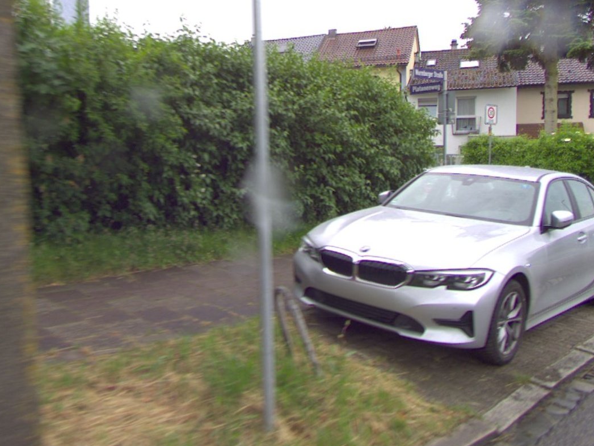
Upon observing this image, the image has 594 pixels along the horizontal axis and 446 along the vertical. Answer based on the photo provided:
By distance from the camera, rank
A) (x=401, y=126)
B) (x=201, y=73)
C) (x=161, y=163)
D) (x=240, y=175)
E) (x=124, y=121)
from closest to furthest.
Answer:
(x=124, y=121) < (x=161, y=163) < (x=201, y=73) < (x=240, y=175) < (x=401, y=126)

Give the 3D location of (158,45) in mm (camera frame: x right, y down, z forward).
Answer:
(-1903, -2352, 7428)

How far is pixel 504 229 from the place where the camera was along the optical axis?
498cm

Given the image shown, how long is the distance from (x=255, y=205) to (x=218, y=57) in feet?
7.56

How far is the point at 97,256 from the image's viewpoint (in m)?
6.25

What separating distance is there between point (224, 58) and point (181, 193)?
2.23 meters

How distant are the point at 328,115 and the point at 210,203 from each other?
2.68m

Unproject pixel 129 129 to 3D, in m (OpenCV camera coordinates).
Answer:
(-2.16, -1.14, 6.96)

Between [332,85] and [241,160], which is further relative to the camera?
[332,85]

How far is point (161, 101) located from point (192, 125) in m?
0.55

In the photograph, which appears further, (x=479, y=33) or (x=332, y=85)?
(x=479, y=33)

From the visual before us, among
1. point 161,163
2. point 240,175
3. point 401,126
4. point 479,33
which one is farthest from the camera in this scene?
point 479,33

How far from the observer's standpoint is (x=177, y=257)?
7.19 m

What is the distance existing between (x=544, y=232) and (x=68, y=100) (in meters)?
4.88

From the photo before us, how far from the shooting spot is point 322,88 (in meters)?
9.56

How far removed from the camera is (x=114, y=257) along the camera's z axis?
655 cm

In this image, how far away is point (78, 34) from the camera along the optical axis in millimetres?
5774

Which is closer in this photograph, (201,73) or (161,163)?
(161,163)

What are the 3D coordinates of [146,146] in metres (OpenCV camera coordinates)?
(-2.22, -1.07, 8.02)

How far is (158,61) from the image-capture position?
7.17 meters

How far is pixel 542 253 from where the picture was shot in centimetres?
500

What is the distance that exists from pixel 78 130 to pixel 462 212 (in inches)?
171

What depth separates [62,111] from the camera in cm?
608
